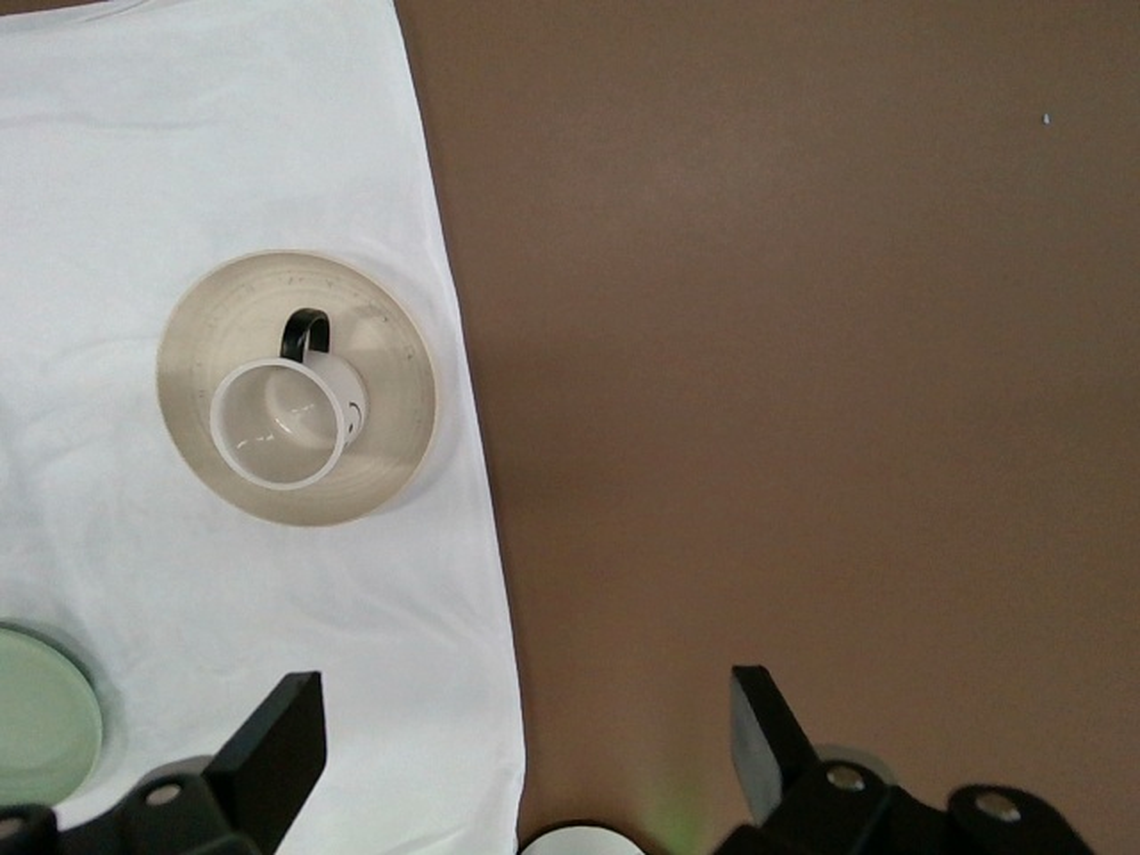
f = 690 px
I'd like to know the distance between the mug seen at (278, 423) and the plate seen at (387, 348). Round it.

roughly 0.11 m

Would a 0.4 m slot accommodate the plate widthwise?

yep

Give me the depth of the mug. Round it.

roughly 0.58 m

